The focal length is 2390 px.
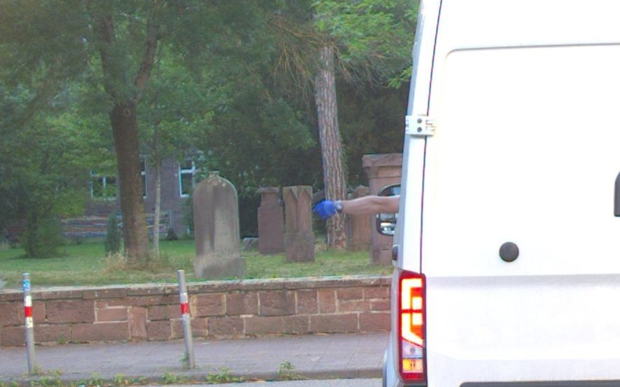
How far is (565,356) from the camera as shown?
29.5 feet

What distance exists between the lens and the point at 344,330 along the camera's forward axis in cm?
2551

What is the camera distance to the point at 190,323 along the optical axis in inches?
1011

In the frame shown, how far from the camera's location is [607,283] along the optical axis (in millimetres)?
9030

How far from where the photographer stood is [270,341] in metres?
25.3

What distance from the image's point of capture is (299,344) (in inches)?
970

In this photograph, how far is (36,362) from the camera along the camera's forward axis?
2402cm

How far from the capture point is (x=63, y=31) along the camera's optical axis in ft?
137

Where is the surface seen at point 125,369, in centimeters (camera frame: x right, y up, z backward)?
(-177, -169, -2305)

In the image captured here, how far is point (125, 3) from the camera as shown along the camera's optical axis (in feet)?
132
